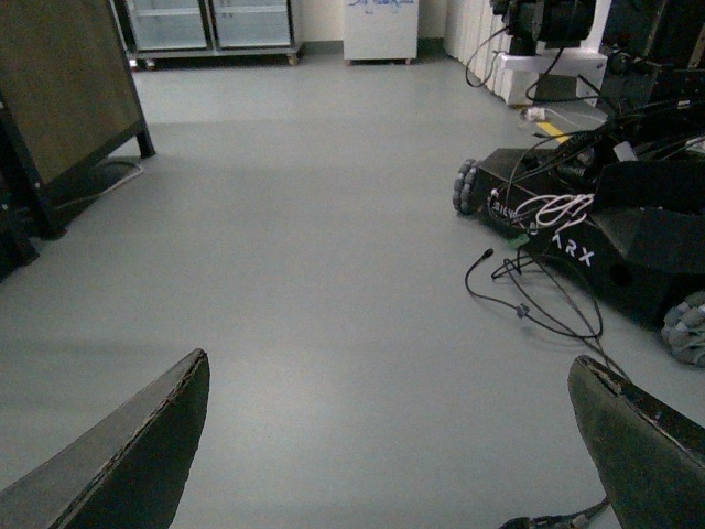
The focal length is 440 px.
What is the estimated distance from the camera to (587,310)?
0.853 m

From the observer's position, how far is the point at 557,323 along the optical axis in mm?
835

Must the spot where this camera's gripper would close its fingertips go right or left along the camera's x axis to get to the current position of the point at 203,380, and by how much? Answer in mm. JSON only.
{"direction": "left", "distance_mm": 41}

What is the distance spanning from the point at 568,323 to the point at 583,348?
0.066 meters

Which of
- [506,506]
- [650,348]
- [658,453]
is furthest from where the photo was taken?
[650,348]

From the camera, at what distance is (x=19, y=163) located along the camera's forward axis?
1.084 m

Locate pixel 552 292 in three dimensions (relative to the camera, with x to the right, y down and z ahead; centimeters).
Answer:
(42.3, 4.9, 92.7)

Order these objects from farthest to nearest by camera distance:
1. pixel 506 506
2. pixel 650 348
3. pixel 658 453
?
pixel 650 348 → pixel 506 506 → pixel 658 453

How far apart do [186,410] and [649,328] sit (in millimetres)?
938

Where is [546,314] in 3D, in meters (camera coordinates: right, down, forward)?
(0.382, 0.089, 0.862)

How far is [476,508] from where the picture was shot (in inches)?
21.95

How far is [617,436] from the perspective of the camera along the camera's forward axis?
0.275 feet

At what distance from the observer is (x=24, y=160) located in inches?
43.22

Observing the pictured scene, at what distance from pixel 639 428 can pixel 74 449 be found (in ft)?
0.316

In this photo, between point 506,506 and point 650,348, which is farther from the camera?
point 650,348

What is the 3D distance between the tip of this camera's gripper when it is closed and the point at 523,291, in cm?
90.3

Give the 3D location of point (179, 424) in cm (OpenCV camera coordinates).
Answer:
(-3.3, 3.0, 8.4)

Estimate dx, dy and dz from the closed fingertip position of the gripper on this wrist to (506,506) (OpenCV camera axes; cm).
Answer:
(18.9, 28.2, 45.8)

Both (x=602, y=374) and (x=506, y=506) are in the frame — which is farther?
(x=506, y=506)

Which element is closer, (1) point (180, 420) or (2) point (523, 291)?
(1) point (180, 420)

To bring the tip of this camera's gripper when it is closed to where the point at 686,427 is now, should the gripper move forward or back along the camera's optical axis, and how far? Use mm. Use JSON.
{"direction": "back", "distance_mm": 26}

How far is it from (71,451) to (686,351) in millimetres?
888

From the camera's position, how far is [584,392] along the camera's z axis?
0.095 metres

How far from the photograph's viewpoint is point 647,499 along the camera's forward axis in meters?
0.078

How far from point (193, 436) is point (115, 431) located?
0.021 metres

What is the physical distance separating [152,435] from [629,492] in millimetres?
88

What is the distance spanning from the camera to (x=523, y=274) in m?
0.988
